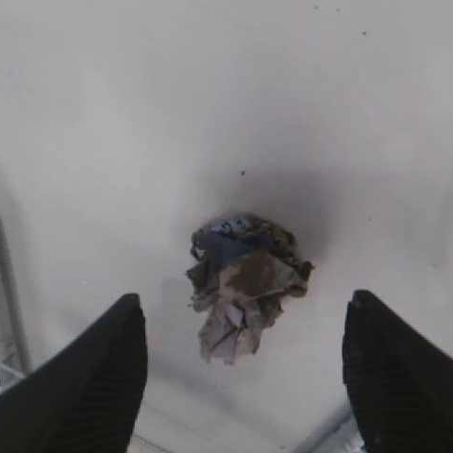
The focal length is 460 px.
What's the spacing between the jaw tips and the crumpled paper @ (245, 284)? 0.2 in
